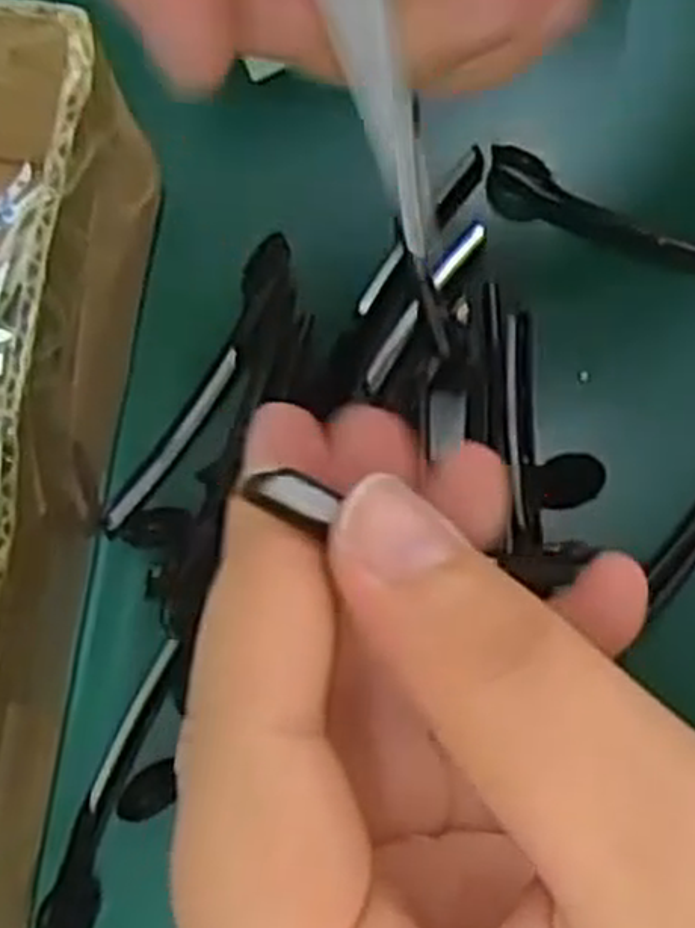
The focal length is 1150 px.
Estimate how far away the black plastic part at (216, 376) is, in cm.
24.9
